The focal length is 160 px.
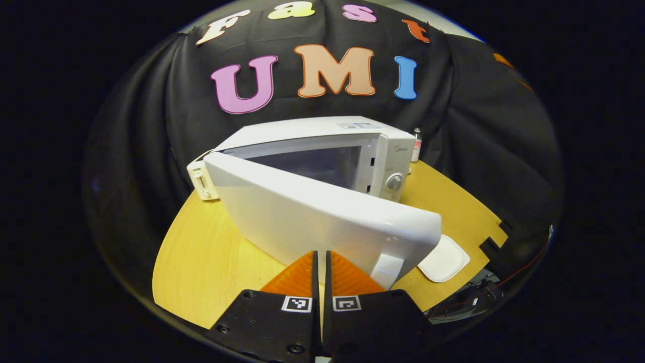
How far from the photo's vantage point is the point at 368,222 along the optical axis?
10.6cm

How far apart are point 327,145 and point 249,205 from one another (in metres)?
0.174

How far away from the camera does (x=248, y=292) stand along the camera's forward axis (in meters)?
0.064

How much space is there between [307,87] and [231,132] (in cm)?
39.5

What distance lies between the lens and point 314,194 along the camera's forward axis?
0.131 m

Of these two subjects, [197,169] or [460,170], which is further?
[460,170]

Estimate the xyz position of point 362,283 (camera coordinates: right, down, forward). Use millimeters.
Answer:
(27, 75, 86)

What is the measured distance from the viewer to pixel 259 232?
0.233 metres

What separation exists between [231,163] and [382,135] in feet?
0.852

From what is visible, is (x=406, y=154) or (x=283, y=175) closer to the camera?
(x=283, y=175)

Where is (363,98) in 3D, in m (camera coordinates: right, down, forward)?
(0.178, -0.428, 0.597)

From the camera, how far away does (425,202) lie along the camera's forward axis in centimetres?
43.6

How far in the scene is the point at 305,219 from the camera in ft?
0.459

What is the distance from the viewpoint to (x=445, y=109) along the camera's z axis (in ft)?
2.196

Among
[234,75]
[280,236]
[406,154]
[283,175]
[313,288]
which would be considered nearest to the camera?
[313,288]

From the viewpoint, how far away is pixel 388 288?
0.092 metres

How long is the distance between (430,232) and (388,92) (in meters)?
0.760
